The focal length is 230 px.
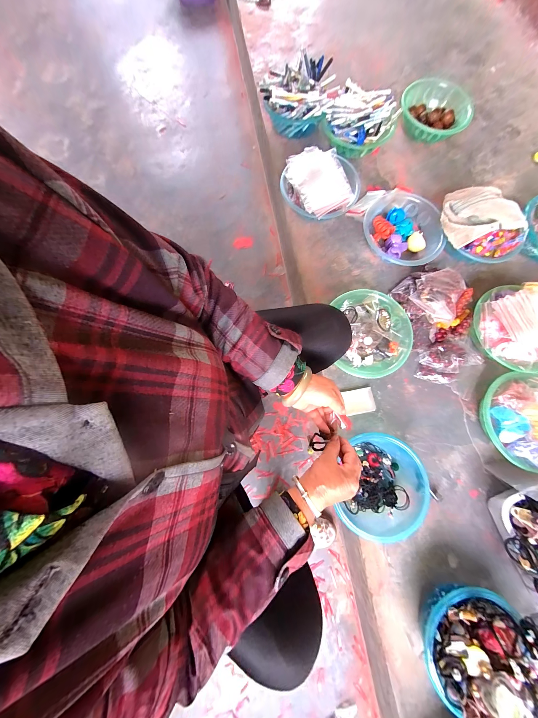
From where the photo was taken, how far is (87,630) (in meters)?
0.134

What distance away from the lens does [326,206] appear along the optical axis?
0.658 meters

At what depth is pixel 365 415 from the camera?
2.075ft

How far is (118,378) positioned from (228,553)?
26.8cm

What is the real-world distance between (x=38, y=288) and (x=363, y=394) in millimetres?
652

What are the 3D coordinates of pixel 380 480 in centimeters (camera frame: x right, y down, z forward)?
(28.7, 31.1, 58.9)

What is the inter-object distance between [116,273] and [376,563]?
2.571 feet

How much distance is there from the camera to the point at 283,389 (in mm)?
362

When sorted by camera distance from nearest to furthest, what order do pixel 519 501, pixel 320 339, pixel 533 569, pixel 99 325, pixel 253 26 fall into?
pixel 99 325 → pixel 320 339 → pixel 533 569 → pixel 519 501 → pixel 253 26

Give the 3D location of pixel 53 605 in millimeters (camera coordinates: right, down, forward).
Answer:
(-99, 113, 105)

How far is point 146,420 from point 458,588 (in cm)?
75.0

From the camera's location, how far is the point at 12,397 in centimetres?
10.3

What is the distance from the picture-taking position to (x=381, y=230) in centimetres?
69.0

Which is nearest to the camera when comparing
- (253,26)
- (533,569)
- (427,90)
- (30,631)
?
(30,631)

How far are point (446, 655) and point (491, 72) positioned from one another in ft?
6.051

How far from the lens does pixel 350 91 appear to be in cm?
71.4

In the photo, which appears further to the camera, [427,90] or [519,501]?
[427,90]

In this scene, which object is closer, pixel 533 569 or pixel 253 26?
pixel 533 569

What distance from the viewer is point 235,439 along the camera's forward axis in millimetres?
314

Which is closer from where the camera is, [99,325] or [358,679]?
[99,325]

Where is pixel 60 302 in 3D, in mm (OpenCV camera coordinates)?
(-126, -34, 139)

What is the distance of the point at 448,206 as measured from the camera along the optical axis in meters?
0.648

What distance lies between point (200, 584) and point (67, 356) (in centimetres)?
29.9
